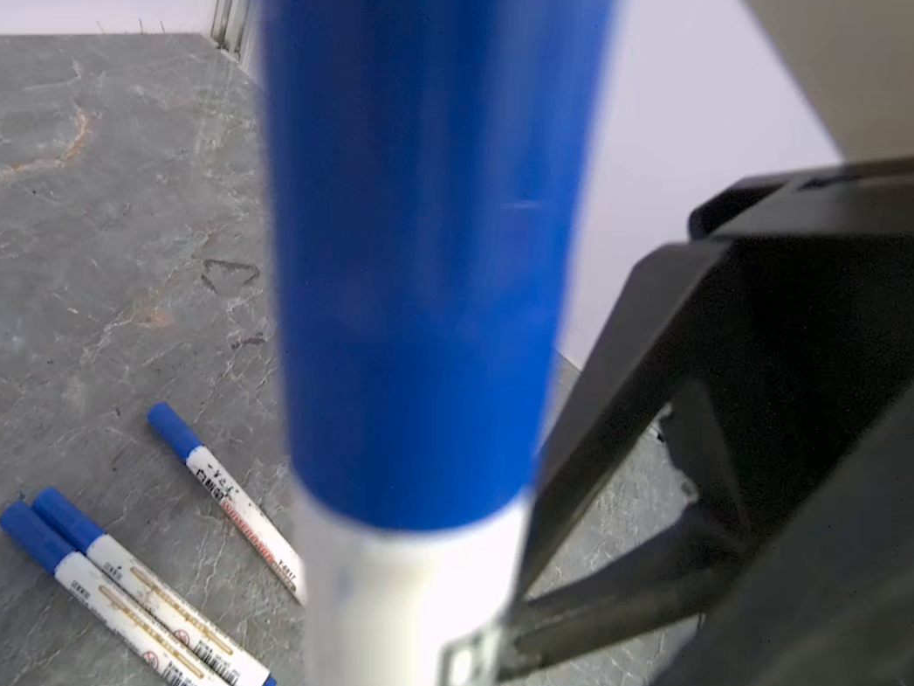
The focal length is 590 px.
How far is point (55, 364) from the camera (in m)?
0.33
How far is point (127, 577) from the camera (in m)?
0.27
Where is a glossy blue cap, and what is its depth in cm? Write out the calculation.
Location: (49, 548)
Edge pixels: (7, 508), (61, 560)
Size in the image = sqrt((61 - 7)^2 + (560 - 508)^2) = 75 px
Physical size: about 3.3 cm
Depth = focal length * physical size / size in the image = 590 * 3.3 / 75 = 26.0 cm
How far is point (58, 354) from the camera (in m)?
0.34
